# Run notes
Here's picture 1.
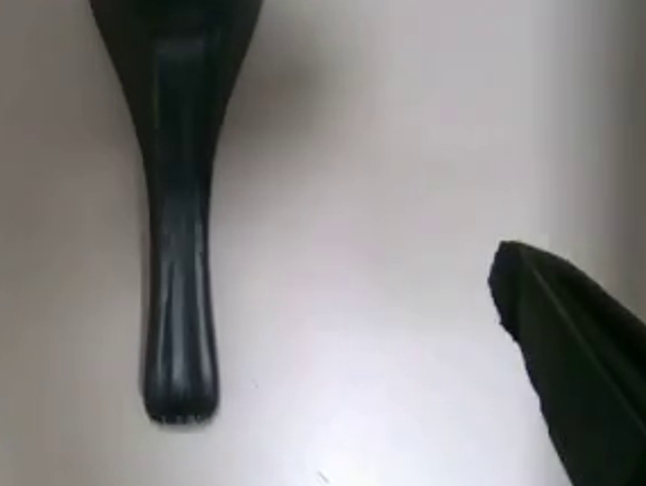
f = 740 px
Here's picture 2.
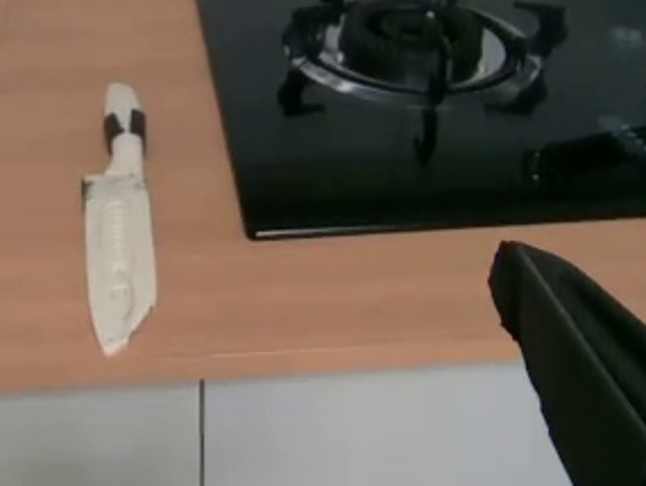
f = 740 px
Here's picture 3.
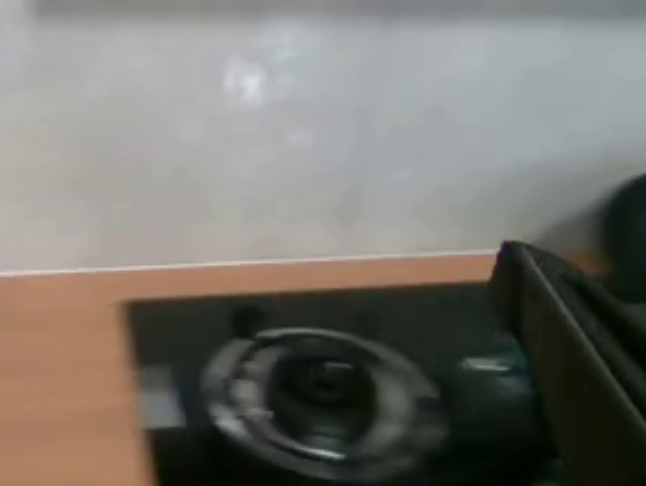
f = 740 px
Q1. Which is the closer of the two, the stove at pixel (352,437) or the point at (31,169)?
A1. the stove at pixel (352,437)

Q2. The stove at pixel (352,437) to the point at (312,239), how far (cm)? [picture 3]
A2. 30 centimetres

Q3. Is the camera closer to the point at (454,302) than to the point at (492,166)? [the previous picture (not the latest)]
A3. yes

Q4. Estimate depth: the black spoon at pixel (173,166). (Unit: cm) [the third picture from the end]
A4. 19 centimetres

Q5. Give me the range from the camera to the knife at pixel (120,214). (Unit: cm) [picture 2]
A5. 40 centimetres

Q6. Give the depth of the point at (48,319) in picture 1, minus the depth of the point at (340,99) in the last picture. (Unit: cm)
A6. -60 centimetres

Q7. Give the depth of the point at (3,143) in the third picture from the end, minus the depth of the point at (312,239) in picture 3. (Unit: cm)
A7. -69 centimetres

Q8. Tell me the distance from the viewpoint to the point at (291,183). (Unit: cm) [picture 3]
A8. 83 centimetres

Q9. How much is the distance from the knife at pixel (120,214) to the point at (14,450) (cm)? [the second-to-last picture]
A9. 16 centimetres

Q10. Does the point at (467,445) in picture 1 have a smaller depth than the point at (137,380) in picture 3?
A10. yes

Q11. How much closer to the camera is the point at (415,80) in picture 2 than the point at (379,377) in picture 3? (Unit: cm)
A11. 13 centimetres

